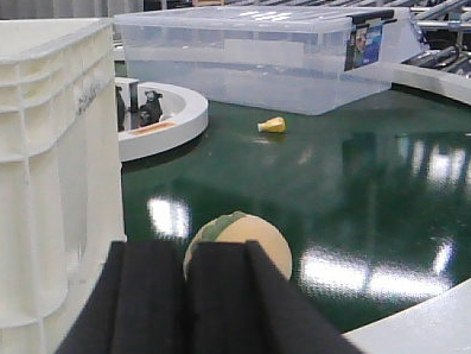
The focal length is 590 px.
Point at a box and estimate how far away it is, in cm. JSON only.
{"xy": [284, 58], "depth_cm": 113.3}
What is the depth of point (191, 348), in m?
0.086
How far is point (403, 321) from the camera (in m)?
0.386
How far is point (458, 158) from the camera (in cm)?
82.3
